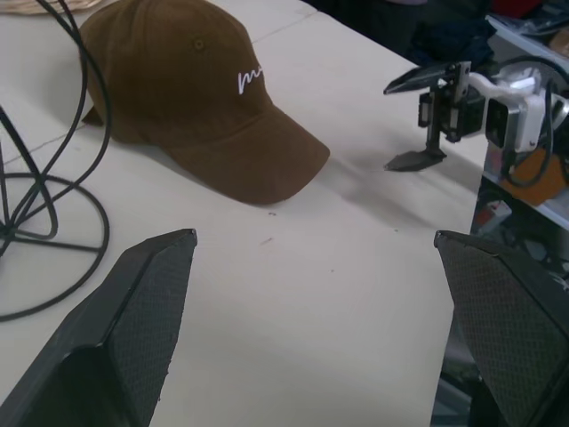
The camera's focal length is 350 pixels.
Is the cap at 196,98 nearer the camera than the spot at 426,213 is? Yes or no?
yes
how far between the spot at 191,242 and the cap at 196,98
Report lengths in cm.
roughly 24.5cm
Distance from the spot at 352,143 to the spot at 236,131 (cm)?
I'd say 16.5cm.
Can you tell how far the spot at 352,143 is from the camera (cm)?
That's 43.2cm.
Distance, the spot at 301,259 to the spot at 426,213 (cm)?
17.5cm
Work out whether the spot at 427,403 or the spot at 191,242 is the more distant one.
The spot at 427,403, it's more distant.
